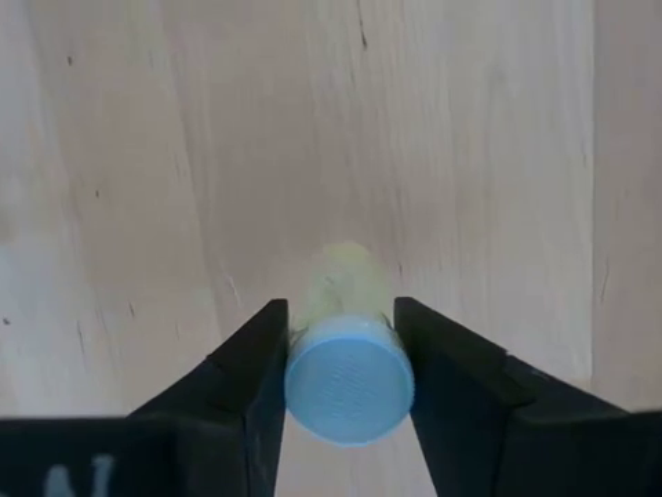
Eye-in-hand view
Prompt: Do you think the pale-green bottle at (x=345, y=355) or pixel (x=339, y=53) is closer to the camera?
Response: The pale-green bottle at (x=345, y=355)

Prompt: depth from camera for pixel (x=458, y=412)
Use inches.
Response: Roughly 2.9 inches

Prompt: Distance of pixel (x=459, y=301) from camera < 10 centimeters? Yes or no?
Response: No

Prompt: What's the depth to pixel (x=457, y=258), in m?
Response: Roughly 0.166 meters

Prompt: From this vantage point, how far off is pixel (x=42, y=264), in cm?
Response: Roughly 16.6 centimeters

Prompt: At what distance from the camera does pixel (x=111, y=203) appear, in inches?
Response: Roughly 6.4 inches

